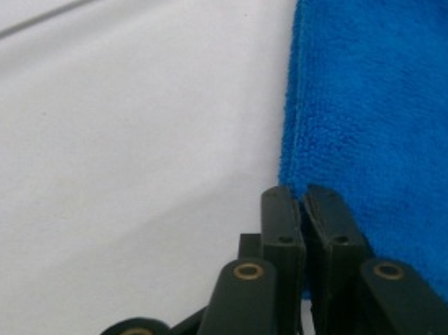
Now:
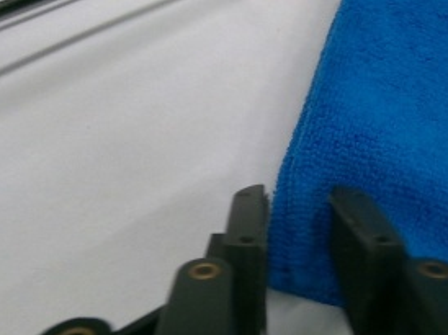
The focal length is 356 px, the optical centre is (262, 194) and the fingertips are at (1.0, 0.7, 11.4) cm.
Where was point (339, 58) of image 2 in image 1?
[316, 52]
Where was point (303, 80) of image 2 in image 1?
[280, 74]
